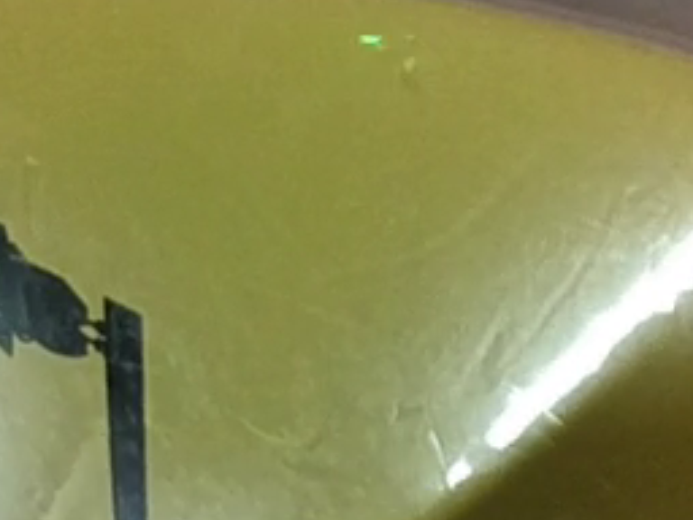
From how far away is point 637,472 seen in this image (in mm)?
60

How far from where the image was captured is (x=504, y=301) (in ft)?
0.208

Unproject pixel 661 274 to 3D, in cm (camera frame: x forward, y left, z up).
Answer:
(5.6, -1.9, -0.1)

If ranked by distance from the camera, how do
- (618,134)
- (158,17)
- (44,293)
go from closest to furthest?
(618,134)
(158,17)
(44,293)

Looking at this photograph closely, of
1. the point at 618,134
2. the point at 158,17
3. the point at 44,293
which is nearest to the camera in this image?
the point at 618,134

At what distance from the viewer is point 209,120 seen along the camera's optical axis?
76 mm

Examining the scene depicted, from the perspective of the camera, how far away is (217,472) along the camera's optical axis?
8.7 cm

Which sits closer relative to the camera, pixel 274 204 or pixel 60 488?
pixel 274 204

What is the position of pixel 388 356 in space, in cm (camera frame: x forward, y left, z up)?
(7.1, -0.3, -0.7)

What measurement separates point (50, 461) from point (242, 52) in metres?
0.060

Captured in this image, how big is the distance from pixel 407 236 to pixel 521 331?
11 millimetres

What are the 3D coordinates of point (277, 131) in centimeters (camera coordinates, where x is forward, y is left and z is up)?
(7.2, 0.5, 1.0)

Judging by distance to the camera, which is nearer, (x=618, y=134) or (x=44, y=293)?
(x=618, y=134)

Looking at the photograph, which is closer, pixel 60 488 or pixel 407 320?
pixel 407 320

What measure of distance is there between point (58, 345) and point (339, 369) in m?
0.039

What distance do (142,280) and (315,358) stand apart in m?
0.021

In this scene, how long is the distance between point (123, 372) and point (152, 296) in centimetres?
1.1

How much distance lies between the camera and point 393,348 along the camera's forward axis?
0.070 m

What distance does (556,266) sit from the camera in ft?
0.198

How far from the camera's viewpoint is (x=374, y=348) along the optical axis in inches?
2.80

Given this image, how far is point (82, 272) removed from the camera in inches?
3.60

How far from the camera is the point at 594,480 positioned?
0.063 m
